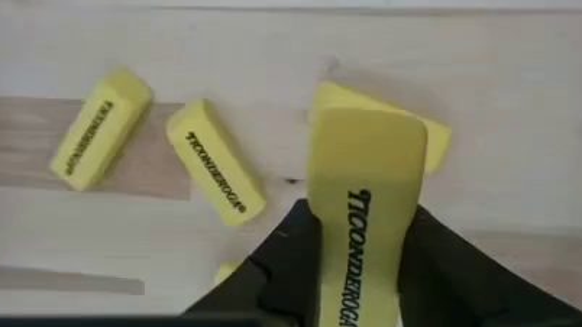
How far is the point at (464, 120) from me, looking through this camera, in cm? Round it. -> 20 centimeters
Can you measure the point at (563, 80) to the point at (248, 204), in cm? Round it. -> 14 centimeters
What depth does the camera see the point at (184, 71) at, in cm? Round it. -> 22 centimeters
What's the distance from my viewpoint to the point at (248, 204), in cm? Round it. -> 21 centimeters
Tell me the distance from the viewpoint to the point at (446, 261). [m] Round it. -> 0.07 meters
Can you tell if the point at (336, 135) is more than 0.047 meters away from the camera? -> yes
